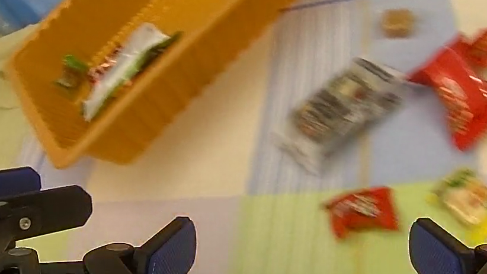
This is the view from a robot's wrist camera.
Query: Should the camera swing right or left to bring the silver-dark packet at <342, 112> toward the centre of the view?
Result: Right.
Query: If the arm adds an item to the right end of the row formed by the large red packet at <470, 88> and the small red packet at <359, 210>, which one does it go next to, the small red packet at <359, 210> or the large red packet at <470, 88>?
Result: The large red packet.
Query: Which direction, right or left, is a sideways-moving arm going if it passes over the yellow-green packet at <472, 204> before the brown candy at <398, 21>?
Result: Left.
Query: Answer true or false: the yellow-green packet at <472, 204> is to the left of the silver-dark packet at <342, 112>.
Result: False.
Query: Would a gripper starting at the left edge of the image have less or more risk of hitting the brown candy at <398, 21> than one at the right edge?
Result: Less.
Query: Would the small red packet at <359, 210> be cut away before the middle if you cropped the photo bit by bit from its right side?
Result: Yes.
